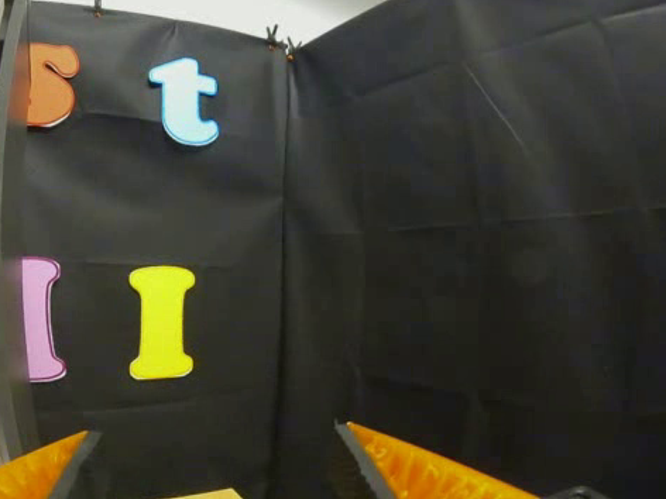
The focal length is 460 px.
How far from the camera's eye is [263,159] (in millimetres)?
1091

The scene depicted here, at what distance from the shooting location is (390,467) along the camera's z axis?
0.119 m

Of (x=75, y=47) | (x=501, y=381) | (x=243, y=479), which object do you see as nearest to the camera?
(x=501, y=381)

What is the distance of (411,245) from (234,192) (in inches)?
17.80

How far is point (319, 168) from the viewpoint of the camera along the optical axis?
3.369 feet

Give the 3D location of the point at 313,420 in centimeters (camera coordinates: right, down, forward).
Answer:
(-2.4, 44.1, 97.2)

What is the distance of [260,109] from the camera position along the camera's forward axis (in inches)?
43.47

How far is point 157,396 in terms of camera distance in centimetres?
90.2

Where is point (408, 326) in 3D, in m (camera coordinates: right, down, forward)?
(0.142, 0.157, 0.815)

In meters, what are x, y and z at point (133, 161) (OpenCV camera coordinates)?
(-0.423, -0.218, 0.888)

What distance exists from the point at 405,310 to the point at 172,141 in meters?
0.649

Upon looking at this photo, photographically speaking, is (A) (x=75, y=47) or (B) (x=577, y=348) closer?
(B) (x=577, y=348)

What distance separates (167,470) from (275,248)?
66.9 cm

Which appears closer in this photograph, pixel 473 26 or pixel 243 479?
pixel 473 26

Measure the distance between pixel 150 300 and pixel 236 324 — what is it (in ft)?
0.708

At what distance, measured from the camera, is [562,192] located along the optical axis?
24.14 inches

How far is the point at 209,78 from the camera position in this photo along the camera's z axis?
3.354 ft

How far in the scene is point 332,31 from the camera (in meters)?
1.004

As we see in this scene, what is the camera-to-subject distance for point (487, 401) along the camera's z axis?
0.675m

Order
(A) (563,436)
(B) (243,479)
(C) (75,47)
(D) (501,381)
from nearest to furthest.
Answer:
(A) (563,436) < (D) (501,381) < (C) (75,47) < (B) (243,479)

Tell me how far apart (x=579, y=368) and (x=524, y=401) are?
10.7cm

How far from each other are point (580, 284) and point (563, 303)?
41 mm

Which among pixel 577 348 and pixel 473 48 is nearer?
pixel 577 348
